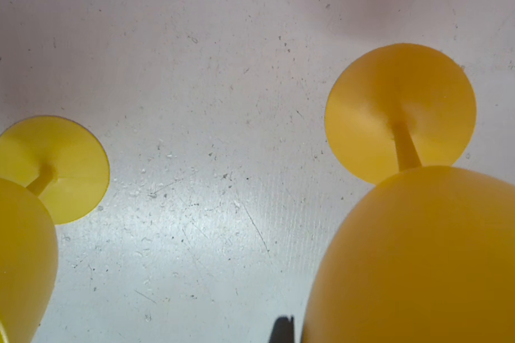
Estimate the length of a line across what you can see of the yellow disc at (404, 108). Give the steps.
Real span ≈ 7.3 cm
Edge pixels: (325, 128), (473, 91)
Span in pixels = √((473 - 325)² + (128 - 91)²) = 153 px
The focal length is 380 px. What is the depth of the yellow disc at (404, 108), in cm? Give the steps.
Distance from the camera = focal length × real span / span in pixels = 380 × 7.3 / 153 = 18.1 cm
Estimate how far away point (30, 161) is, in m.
0.259
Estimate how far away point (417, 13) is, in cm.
30.6
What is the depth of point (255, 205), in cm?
31.1
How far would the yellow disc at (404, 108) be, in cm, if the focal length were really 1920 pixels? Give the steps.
Distance from the camera = focal length × real span / span in pixels = 1920 × 7.3 / 153 = 91.6 cm
